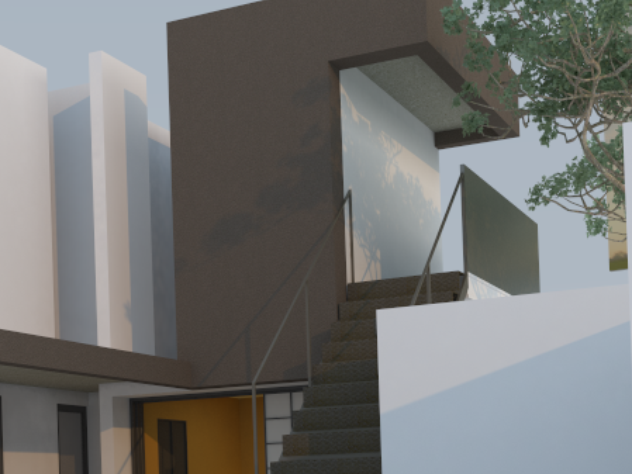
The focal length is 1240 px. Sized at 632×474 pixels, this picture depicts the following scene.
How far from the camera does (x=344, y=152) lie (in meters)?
12.7

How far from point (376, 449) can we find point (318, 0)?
15.5ft

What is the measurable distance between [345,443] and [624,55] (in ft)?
13.9

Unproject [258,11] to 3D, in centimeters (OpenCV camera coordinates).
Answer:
(-59, -218, 1291)

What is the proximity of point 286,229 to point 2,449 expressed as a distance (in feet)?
12.0

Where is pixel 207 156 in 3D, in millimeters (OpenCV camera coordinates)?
(-1098, -798, 12867)

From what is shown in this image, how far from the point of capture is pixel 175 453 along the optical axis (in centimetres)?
1436

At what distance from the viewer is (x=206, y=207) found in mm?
12769

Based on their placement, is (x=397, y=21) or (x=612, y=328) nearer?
(x=612, y=328)

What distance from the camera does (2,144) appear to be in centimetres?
1338

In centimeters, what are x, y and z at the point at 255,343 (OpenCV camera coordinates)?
(-59, 104, 1230)

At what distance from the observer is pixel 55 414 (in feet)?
44.5

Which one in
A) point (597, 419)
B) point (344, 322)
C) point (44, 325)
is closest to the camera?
point (597, 419)

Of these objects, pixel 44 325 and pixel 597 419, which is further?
pixel 44 325

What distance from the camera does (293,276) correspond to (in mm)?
12273

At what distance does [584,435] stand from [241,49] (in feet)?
19.1

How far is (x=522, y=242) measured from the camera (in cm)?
1440

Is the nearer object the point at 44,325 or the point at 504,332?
the point at 504,332

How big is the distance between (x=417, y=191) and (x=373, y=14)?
9.69ft

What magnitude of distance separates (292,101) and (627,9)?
3673 mm

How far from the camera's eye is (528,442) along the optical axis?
8987 mm

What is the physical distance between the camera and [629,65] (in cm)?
1137

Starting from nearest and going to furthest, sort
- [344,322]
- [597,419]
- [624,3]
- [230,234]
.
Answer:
[597,419] < [624,3] < [344,322] < [230,234]
